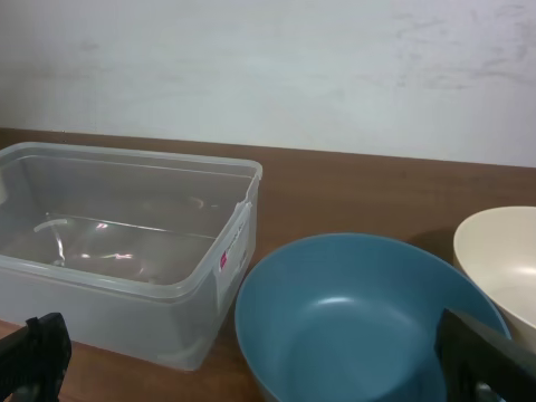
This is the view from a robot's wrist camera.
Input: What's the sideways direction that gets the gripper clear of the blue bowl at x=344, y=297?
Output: Left.
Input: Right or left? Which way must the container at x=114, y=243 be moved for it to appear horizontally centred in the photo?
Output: Right.
